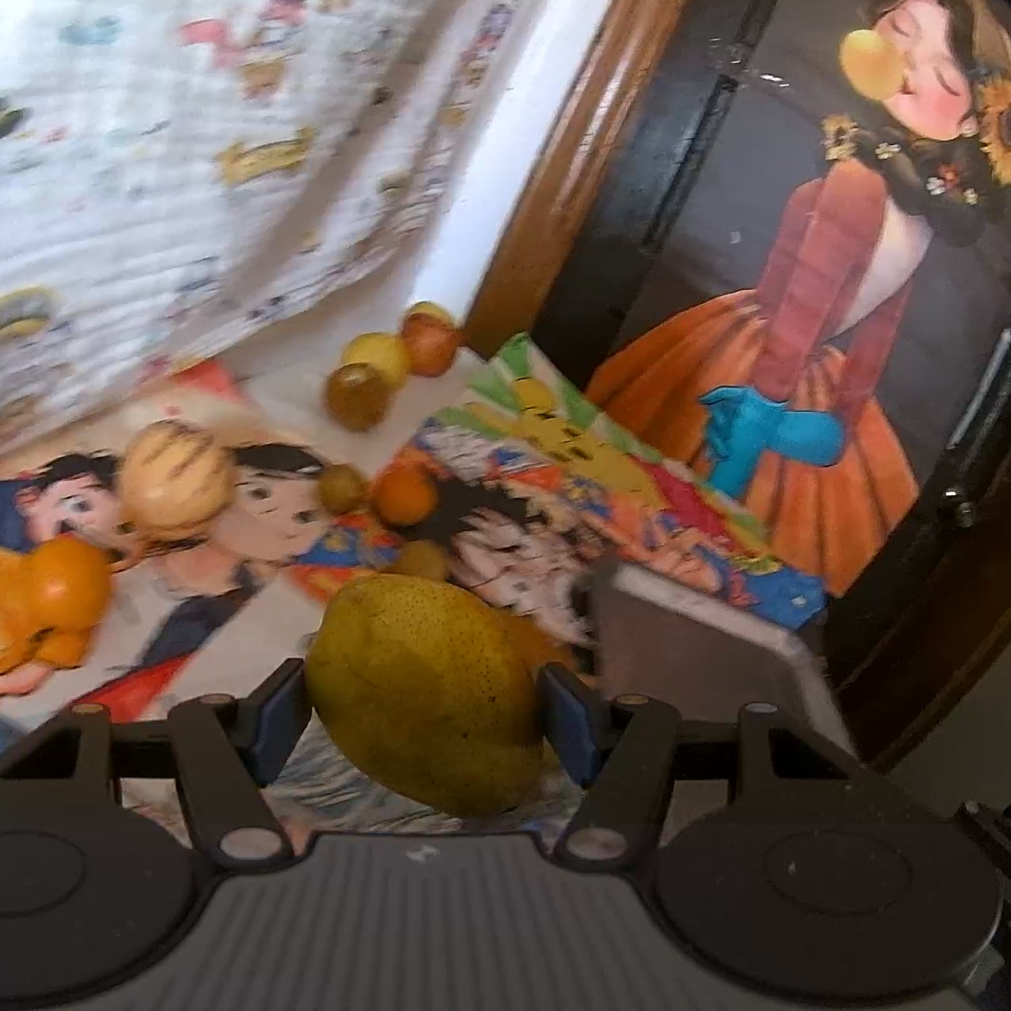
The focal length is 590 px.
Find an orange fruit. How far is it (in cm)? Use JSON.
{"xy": [403, 490], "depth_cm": 32.4}
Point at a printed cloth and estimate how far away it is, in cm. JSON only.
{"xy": [51, 192], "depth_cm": 14.2}
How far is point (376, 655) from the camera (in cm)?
12.4
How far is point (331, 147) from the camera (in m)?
0.272
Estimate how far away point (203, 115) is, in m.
0.179
